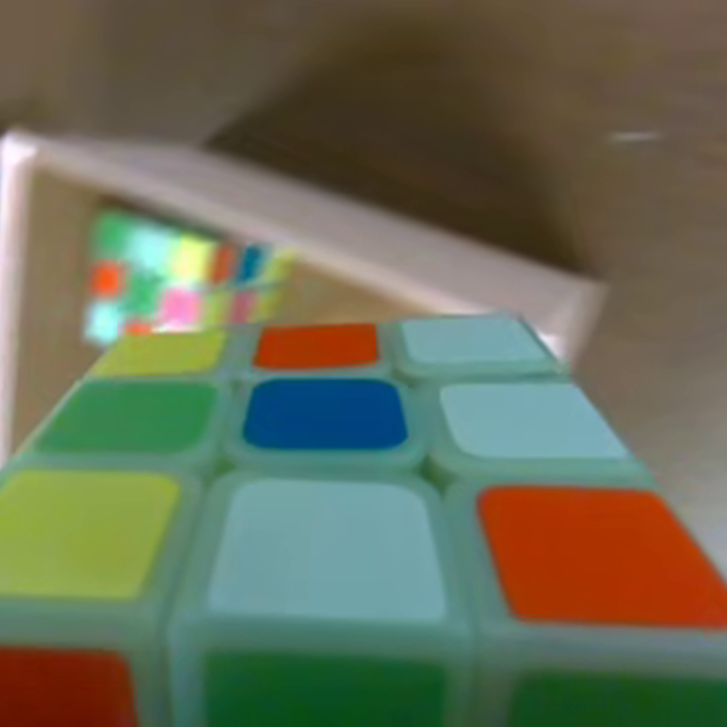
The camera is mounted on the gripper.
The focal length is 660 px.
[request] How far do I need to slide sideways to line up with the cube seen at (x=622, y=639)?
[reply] 2.2 centimetres right, more or less.
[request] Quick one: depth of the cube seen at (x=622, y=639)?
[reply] 4.5 centimetres, roughly.
